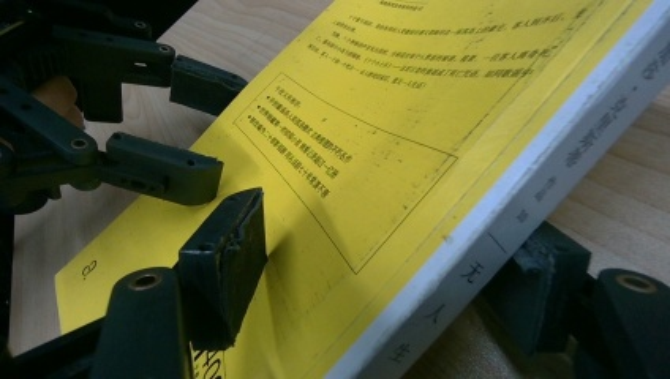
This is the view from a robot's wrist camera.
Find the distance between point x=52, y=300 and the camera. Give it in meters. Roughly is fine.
0.19 m

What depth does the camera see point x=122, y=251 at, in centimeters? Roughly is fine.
16 cm

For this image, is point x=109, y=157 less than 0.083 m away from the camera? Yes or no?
no

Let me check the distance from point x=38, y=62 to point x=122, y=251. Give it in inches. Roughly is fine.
4 in

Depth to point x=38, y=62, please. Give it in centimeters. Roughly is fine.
15 cm

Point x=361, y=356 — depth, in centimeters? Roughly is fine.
7 cm

